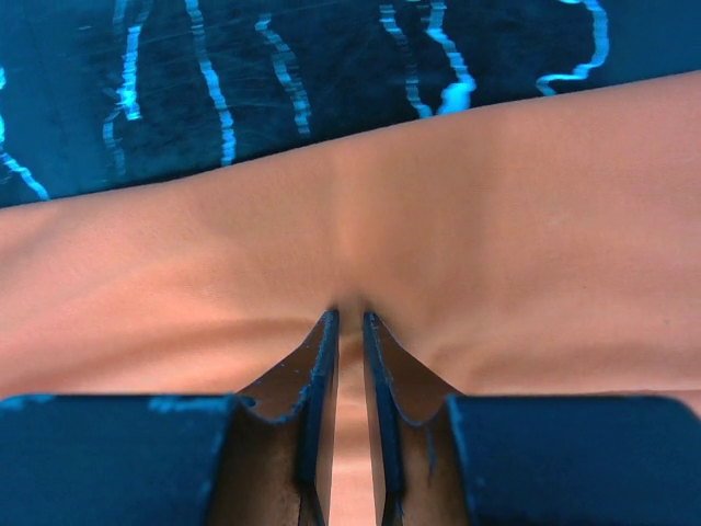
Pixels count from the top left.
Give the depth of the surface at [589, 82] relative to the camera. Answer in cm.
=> 12.1 centimeters
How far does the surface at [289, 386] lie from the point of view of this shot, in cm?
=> 8.5 centimeters
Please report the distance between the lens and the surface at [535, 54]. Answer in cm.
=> 12.1 centimeters
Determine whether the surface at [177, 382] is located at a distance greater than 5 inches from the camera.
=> yes
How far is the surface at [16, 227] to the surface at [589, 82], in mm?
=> 195 millimeters
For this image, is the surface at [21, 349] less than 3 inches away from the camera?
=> no
